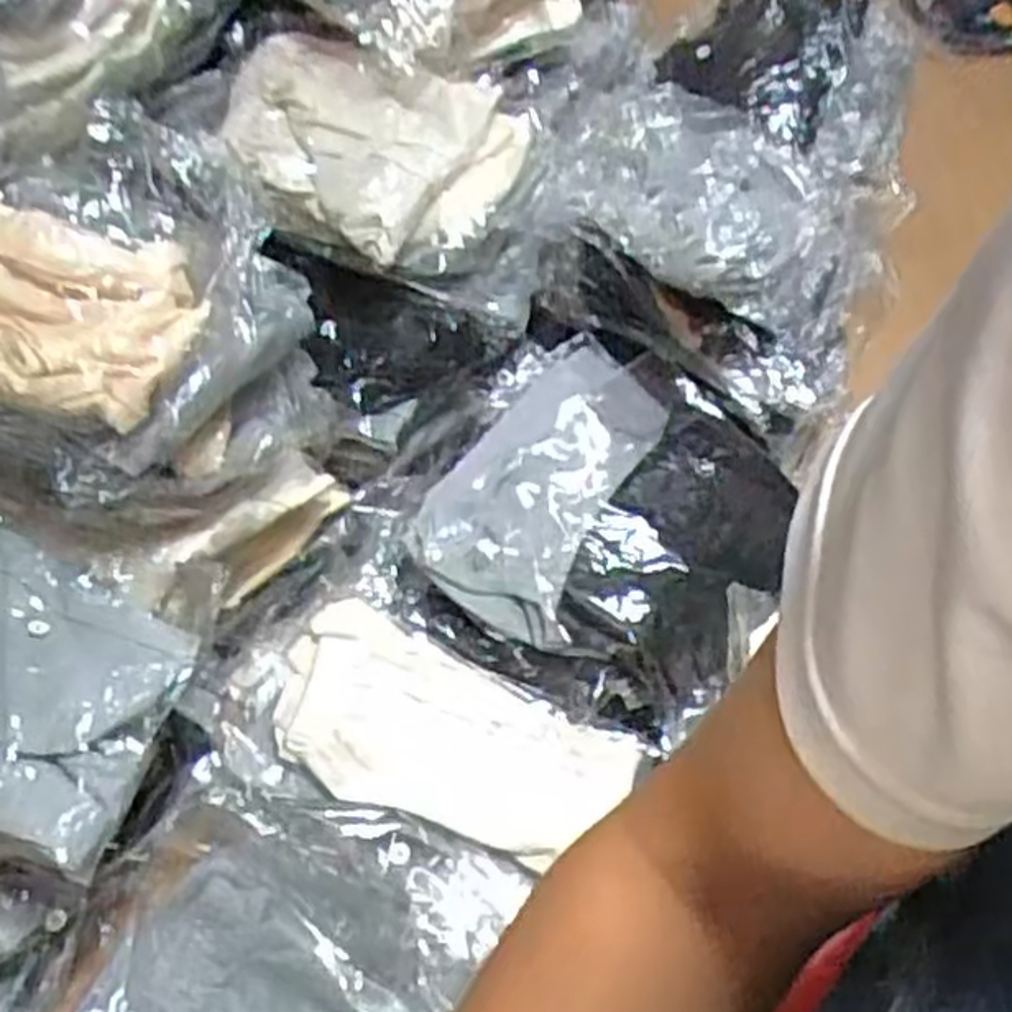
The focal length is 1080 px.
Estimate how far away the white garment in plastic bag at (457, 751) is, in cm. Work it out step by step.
Opposite edges: (287, 652), (606, 812)
Real size ~ 24.1 cm
Apparent size = sqrt((606 - 287)**2 + (812 - 652)**2) = 357 px
Depth = focal length * real size / apparent size = 1080 * 24.1 / 357 = 72.9 cm
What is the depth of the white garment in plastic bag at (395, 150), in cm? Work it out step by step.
Opposite edges: (226, 112), (508, 195)
Real size ~ 25.0 cm
Apparent size = sqrt((508 - 226)**2 + (195 - 112)**2) = 294 px
Depth = focal length * real size / apparent size = 1080 * 25.0 / 294 = 91.8 cm
